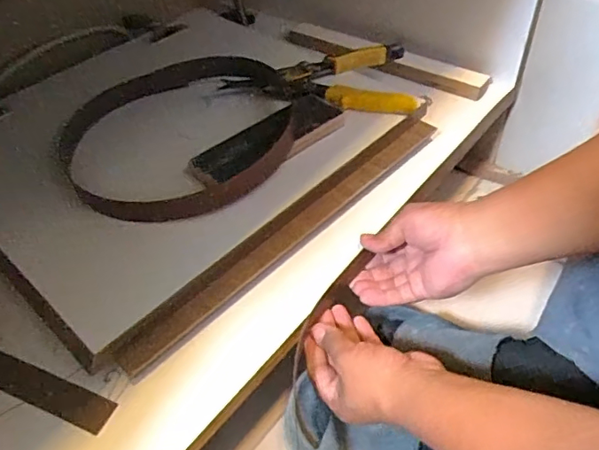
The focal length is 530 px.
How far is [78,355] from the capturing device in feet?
1.457

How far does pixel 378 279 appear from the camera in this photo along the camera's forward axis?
0.534 m

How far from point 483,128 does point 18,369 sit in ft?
1.871

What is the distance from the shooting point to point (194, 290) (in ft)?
1.545

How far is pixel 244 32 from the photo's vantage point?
84.1 centimetres

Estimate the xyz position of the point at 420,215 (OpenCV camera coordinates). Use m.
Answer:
(0.108, -0.008, 0.475)

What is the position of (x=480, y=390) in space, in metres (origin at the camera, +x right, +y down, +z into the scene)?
(0.124, 0.113, 0.361)

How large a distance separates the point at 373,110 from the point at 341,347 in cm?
30.0

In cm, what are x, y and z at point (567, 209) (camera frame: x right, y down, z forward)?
(18.8, -1.1, 37.1)

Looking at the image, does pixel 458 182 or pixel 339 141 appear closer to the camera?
pixel 339 141

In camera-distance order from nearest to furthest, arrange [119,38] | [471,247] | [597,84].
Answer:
[471,247] → [597,84] → [119,38]

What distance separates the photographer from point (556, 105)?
0.733 metres

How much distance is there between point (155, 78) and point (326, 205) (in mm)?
297

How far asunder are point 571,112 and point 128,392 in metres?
0.663

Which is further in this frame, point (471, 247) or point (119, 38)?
point (119, 38)

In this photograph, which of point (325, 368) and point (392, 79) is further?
point (392, 79)

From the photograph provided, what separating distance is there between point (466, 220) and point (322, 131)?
0.219 m

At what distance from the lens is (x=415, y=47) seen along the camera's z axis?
0.761 meters

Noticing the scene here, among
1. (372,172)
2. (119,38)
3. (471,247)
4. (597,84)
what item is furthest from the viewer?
(119,38)

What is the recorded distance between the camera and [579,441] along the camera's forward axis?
26.9 centimetres

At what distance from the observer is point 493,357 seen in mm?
476

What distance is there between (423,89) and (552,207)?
391mm

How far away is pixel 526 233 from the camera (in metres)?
0.398
